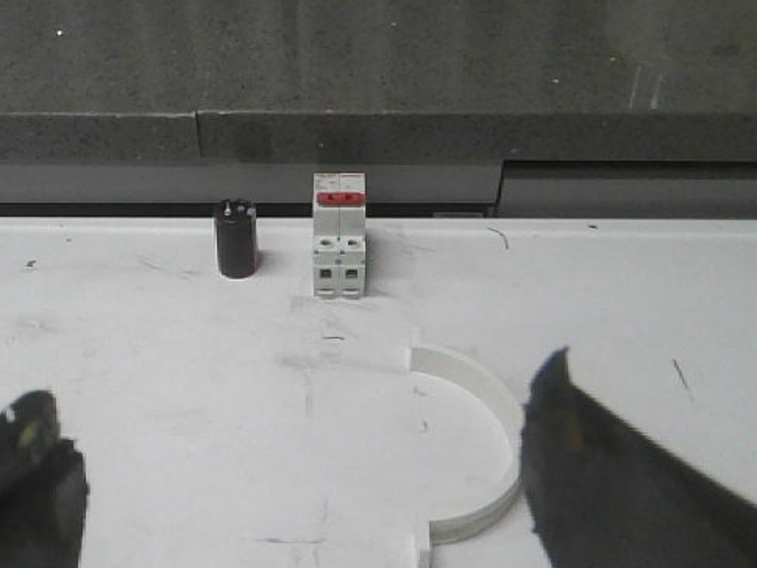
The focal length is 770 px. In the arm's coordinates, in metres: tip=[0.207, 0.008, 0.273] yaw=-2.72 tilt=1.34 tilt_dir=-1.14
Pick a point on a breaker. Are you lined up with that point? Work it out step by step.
Breaker: pixel (339, 192)
Where the gripper would land if lowered vertically: below the image
Offset right in the image ~ 0.024 m
Offset up in the image ~ 0.356 m
Image right, in the arm's axes = (cos(yaw), sin(yaw)) = (cos(-2.72), sin(-2.72)) = (-0.912, -0.409)
Image up, in the arm's axes = (-sin(yaw), cos(yaw)) = (0.409, -0.912)
Move = offset right * image right + offset up * image up = 0.024 * (-0.912, -0.409) + 0.356 * (0.409, -0.912) = (0.124, -0.334) m
New position = tip + move = (0.207, 0.008) + (0.124, -0.334) = (0.331, -0.326) m
Distance to move = sqrt(0.124**2 + (-0.334)**2) = 0.356 m
Lined up (within 0.02 m)? 0.356 >= 0.02, so no
